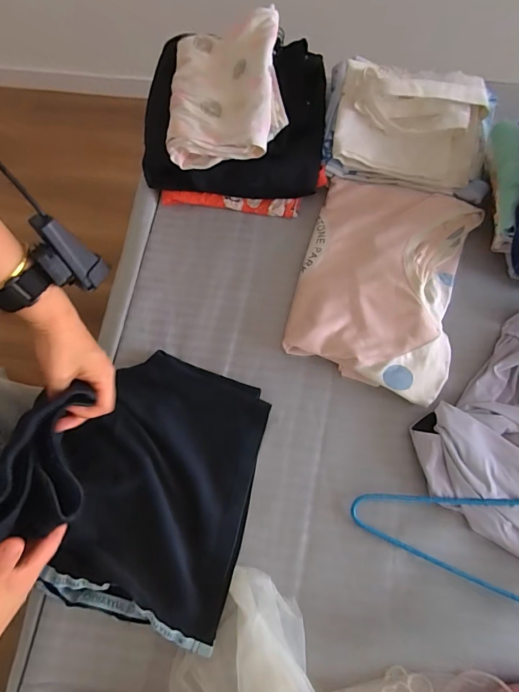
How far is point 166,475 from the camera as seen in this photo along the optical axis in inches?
19.32

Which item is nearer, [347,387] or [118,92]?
[347,387]

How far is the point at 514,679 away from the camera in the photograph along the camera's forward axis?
1.332ft

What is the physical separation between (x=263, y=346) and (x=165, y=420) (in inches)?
6.37

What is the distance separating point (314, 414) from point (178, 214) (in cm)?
36.5

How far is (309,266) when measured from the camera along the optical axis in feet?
1.836

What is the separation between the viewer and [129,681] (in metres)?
0.431

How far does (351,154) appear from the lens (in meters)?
0.552

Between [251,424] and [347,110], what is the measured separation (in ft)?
1.492

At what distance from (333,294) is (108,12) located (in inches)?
27.70

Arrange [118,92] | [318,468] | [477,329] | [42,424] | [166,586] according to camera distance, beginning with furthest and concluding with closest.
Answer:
1. [118,92]
2. [477,329]
3. [318,468]
4. [166,586]
5. [42,424]

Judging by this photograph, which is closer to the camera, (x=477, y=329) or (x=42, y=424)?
(x=42, y=424)

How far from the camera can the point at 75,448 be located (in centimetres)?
48.7

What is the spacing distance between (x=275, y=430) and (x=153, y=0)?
742mm

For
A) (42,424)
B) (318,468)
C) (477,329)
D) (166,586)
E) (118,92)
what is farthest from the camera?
(118,92)

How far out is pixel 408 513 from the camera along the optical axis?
0.474 m

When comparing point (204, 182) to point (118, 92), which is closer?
point (204, 182)

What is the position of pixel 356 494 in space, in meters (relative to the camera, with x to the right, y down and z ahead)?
(0.118, 0.180, 0.486)

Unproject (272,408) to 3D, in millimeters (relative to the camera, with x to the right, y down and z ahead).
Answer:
(17, 81, 517)

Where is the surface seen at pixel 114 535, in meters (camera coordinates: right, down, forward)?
(-0.167, 0.218, 0.459)

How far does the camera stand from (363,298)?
20.50 inches

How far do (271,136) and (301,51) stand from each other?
0.195 m

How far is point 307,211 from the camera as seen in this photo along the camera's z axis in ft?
1.969
